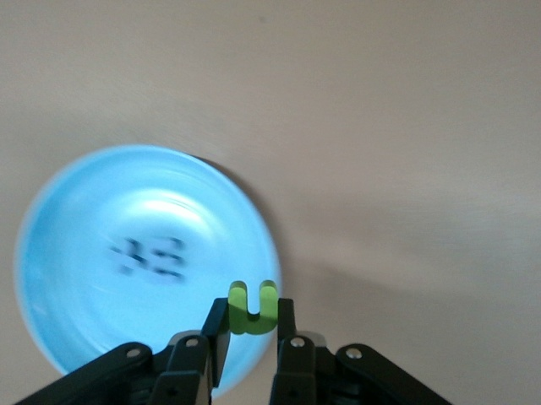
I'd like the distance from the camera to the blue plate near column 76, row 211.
Roughly 25.3 cm.
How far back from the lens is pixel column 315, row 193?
About 25.0 cm.
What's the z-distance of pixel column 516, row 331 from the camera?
Estimated at 24.6 cm.
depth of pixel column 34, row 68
26.3 cm or so.
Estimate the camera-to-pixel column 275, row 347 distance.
That's 26.2 cm.
